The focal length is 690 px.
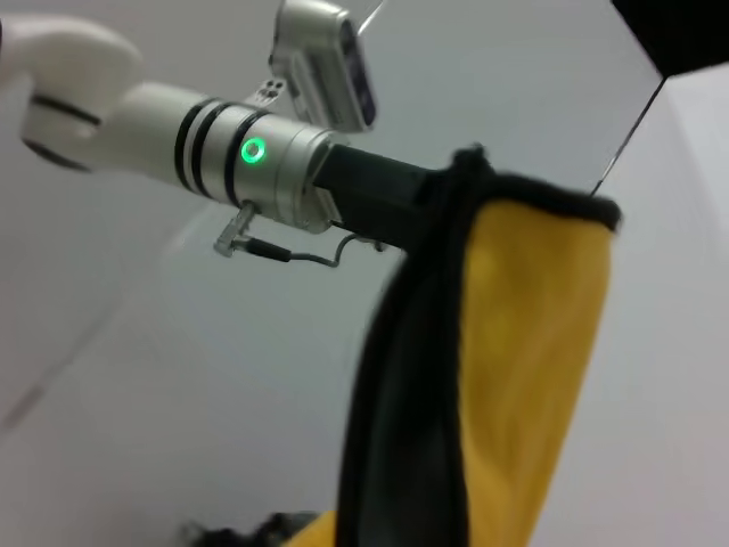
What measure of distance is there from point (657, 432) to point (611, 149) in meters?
0.435

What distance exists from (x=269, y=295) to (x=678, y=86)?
25.02 inches

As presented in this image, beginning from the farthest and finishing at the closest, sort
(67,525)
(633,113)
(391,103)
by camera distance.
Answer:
(633,113)
(391,103)
(67,525)

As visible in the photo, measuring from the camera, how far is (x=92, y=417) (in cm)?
58.0

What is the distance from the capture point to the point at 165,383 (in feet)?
2.017

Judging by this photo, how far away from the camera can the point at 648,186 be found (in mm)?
844

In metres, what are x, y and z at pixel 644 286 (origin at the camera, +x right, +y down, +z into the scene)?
(0.291, 0.012, 0.743)

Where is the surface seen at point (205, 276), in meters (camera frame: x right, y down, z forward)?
(-0.158, 0.001, 0.656)

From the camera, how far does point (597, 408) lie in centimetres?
67.7

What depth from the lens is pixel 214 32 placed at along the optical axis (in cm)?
67.0

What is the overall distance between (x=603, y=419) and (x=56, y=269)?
1.705 ft

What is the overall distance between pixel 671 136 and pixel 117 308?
2.256ft

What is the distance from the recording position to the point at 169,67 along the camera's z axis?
651 millimetres

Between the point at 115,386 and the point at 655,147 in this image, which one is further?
the point at 655,147

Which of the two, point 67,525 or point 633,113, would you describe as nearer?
point 67,525

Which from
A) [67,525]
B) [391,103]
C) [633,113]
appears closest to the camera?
[67,525]

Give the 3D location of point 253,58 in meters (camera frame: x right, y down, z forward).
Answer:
(-0.118, -0.215, 0.689)

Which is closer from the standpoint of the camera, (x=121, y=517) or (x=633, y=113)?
(x=121, y=517)

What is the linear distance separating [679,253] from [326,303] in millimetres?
380

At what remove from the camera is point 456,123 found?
803mm

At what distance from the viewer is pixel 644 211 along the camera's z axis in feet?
2.691

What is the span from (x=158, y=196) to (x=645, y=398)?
493 mm

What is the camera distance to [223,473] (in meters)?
0.630
